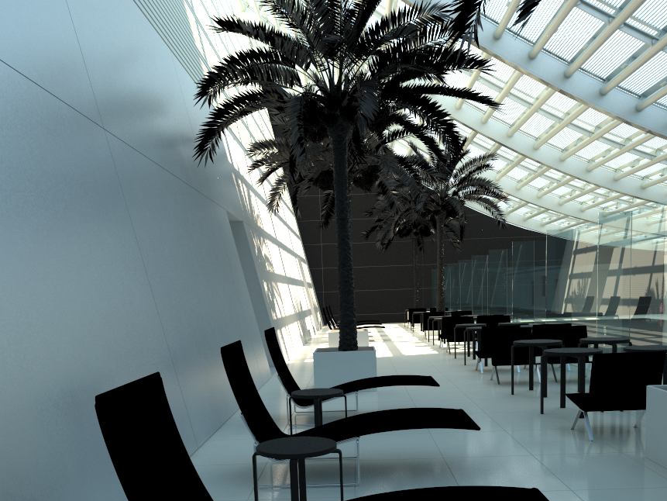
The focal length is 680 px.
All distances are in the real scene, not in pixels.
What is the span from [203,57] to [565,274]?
931cm

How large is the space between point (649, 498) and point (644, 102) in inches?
552

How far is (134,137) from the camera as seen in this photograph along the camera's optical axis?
8.05 metres

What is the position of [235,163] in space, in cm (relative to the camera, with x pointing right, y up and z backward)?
(-231, 199, -1669)

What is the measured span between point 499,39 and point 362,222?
62.9 ft

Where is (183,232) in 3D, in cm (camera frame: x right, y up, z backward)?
(-196, 22, -906)

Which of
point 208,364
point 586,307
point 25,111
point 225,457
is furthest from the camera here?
point 586,307

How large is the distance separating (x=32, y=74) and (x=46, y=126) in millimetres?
403

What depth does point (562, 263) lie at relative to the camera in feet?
43.7

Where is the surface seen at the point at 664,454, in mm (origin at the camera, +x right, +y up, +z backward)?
(2761, -1673, -5366)

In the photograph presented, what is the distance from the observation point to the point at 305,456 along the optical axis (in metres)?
4.23

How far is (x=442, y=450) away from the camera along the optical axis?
6.26 meters

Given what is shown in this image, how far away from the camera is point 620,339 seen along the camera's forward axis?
9473mm

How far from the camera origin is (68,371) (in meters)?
4.44

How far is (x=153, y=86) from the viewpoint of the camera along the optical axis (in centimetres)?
995

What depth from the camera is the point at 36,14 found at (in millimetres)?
6105

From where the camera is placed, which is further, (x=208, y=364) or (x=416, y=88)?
(x=416, y=88)

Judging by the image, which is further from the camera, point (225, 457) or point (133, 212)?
point (133, 212)

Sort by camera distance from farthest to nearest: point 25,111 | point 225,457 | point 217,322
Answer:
point 217,322 > point 225,457 > point 25,111

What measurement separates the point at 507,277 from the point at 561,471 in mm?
13972

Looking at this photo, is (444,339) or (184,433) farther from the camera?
(444,339)

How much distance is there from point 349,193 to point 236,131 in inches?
153

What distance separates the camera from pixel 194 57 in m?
14.9
